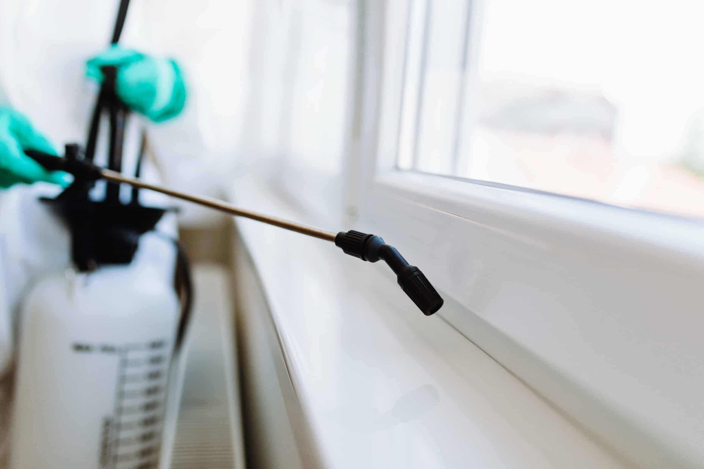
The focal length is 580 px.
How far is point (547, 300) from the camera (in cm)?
26.7
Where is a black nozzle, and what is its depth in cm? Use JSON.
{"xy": [397, 265], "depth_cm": 31.1}
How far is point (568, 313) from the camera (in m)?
0.256
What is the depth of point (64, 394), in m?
0.560
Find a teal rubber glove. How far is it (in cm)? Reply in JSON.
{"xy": [143, 82], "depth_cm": 69.3}
